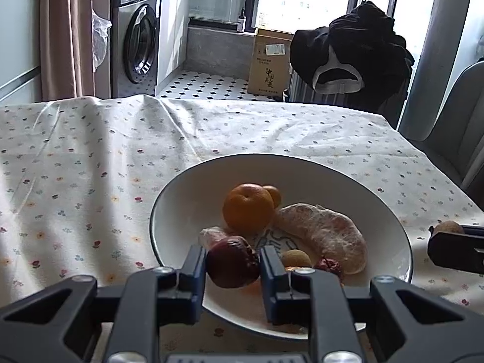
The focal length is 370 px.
> Would it be incorrect to say the mandarin at 247,208 sits farther from the lens than the dark reddish-purple fruit at 233,262?
No.
> To get the mandarin at 247,208 sharp after focusing on the dark reddish-purple fruit at 233,262, would the focus have to move closer in?
No.
